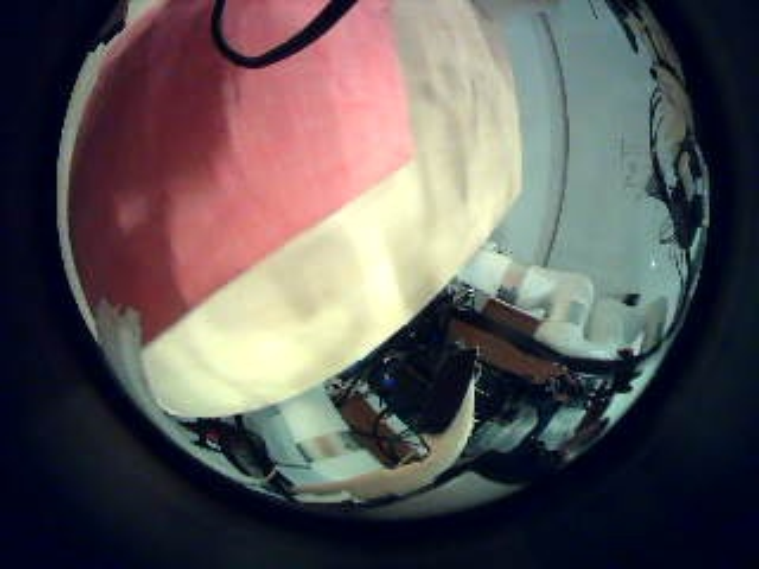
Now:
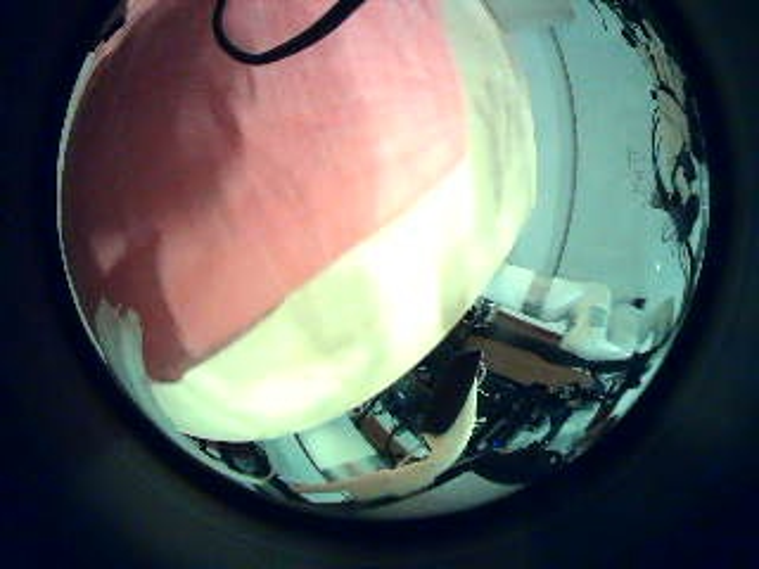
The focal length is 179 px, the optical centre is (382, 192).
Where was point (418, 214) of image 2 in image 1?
[373, 195]
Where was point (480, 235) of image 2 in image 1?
[446, 219]
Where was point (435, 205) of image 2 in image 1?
[390, 187]
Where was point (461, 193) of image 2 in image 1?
[420, 178]
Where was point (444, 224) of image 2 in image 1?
[402, 205]
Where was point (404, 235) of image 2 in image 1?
[359, 212]
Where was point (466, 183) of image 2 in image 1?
[425, 170]
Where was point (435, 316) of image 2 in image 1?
[400, 291]
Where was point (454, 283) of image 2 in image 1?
[418, 261]
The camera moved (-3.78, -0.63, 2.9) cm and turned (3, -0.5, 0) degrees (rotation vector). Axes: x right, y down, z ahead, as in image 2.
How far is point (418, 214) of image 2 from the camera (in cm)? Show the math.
In image 1: (373, 195)
Lens distortion: small
With the camera's turn undone = (373, 195) rotated by (-3, 0.5, 0) degrees = (375, 204)
Shift in x = 375 - 418 = -43 px
Pixels from centre = 375 - 382 = -7 px
Depth = (focal length × move right - pixels from centre × move ahead) / shift = (179 × (-3.78) - (-7) × 2.9) / (-43) = (-676.62 - (-20.3)) / (-43) = -656.32 / (-43) = 15.3 cm
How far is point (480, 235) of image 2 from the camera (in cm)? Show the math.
In image 1: (446, 219)
Lens distortion: too large to triangulate
Depth by eye ≈ 22.7 cm
